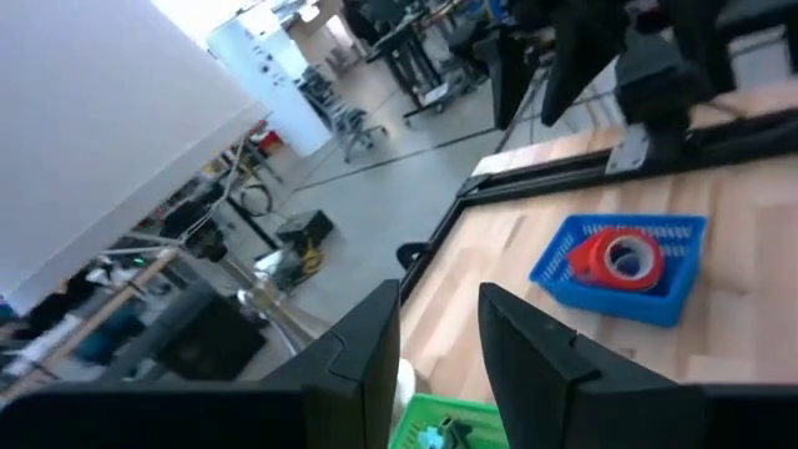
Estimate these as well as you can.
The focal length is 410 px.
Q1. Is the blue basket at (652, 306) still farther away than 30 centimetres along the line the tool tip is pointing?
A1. No

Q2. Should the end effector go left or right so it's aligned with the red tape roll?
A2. Right

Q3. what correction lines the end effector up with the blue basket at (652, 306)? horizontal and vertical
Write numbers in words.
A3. Right: twenty-three centimetres, down: fourteen centimetres

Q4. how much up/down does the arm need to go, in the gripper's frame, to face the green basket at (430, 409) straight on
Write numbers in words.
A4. Down: twenty-seven centimetres

